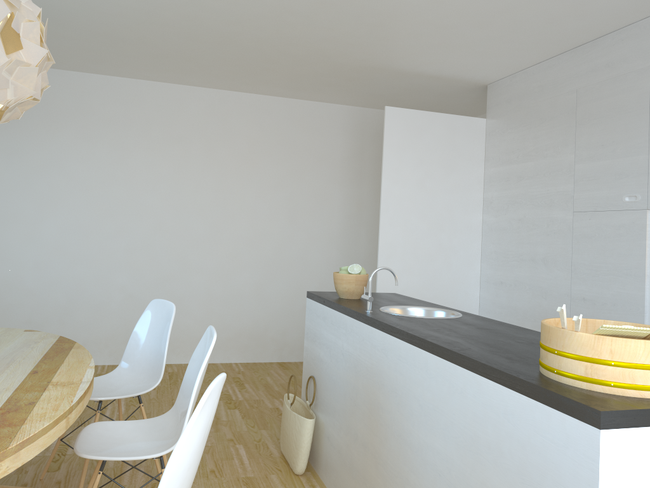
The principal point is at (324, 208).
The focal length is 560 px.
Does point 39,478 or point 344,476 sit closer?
point 344,476

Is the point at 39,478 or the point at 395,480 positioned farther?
the point at 39,478

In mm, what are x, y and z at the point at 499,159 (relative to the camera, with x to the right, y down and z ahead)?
(1463, -414, 4718)

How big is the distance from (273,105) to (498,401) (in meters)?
4.61

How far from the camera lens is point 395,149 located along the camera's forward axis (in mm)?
4675

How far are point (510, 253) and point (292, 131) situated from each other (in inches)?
99.7

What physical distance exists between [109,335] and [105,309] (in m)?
0.25

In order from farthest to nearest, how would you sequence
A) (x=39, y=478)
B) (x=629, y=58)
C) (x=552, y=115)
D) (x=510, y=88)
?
1. (x=510, y=88)
2. (x=552, y=115)
3. (x=629, y=58)
4. (x=39, y=478)

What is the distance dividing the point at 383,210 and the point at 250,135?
1797 millimetres

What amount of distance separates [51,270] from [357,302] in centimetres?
337

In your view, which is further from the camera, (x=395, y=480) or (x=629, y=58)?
(x=629, y=58)

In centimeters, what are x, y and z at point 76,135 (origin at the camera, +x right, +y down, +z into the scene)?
(-230, -68, 521)

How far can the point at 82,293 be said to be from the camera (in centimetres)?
518

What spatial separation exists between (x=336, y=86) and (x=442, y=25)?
5.74ft

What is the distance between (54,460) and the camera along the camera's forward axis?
307 centimetres

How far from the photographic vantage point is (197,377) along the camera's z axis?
2325 millimetres

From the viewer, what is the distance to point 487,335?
216 centimetres

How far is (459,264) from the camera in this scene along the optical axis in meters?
4.82

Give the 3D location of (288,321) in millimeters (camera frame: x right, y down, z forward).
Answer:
(-373, 1157, 5744)

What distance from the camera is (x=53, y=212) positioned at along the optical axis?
5128 mm

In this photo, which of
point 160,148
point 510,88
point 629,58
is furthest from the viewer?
point 160,148

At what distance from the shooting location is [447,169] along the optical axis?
4813mm

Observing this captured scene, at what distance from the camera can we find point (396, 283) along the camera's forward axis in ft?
8.92
